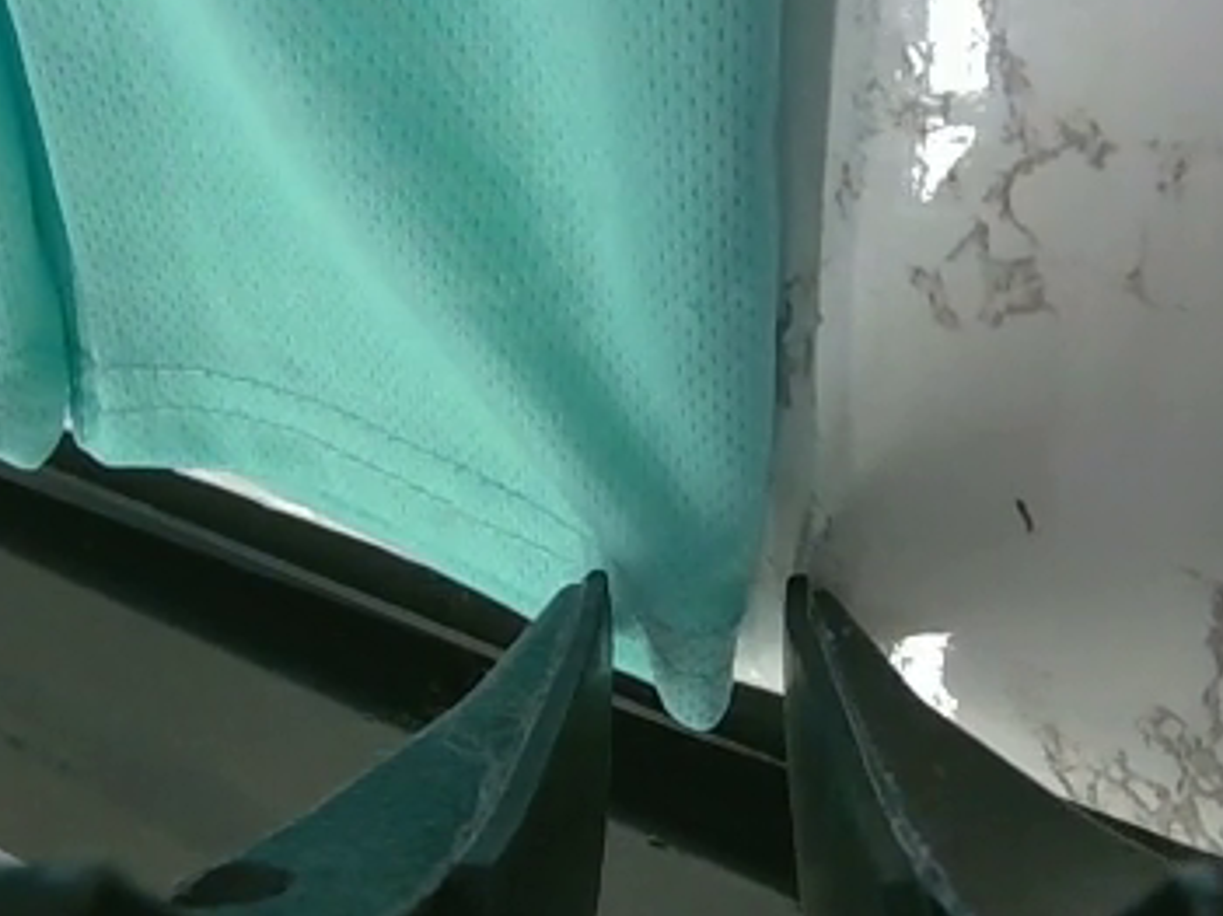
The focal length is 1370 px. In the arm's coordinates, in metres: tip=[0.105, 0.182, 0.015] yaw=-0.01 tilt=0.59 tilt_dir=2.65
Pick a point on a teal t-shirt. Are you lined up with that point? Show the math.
Teal t-shirt: at (372, 1)
Where the gripper would land: (696, 613)
Gap right in the picture ≈ -0.034 m
Gap up in the picture ≈ 0.063 m
Picture right, in the arm's axes = (cos(yaw), sin(yaw)) = (cos(-0.01), sin(-0.01)) = (1.000, -0.010)
Picture up, in the arm's axes = (-sin(yaw), cos(yaw)) = (0.010, 1.000)
Move = gap right · picture right + gap up · picture up = -0.034 · (1.000, -0.010) + 0.063 · (0.010, 1.000) = (-0.033, 0.063) m
Target = tip + move = (0.105, 0.182) + (-0.033, 0.063) = (0.072, 0.245) m
Distance to move = √((-0.033)² + 0.063²) = 0.071 m
Lined up (within 0.02 m)? 0.071 ≥ 0.02, so no
